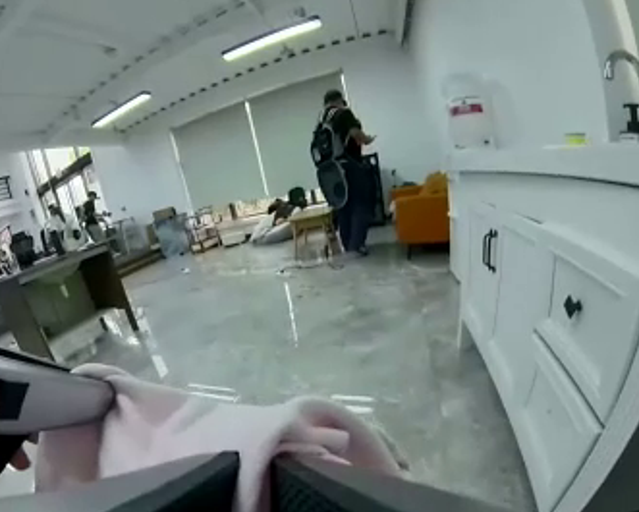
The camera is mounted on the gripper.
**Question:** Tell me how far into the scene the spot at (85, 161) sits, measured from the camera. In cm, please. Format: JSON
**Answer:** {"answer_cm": 463.6}

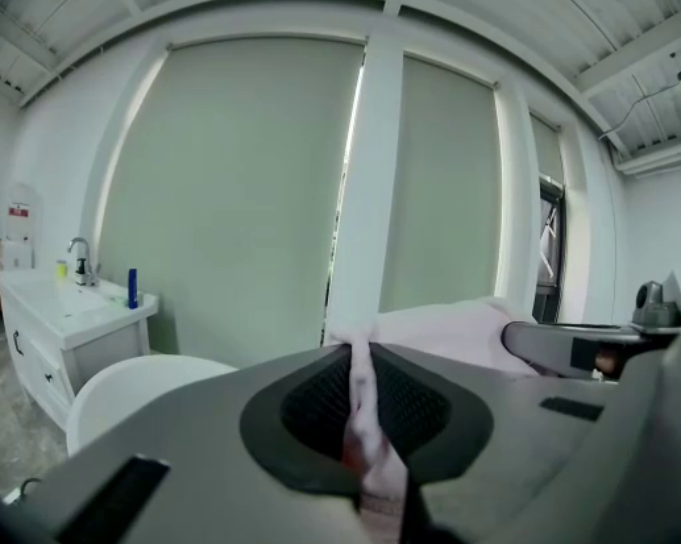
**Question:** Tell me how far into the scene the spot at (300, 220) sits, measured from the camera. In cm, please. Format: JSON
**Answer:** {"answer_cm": 91.8}

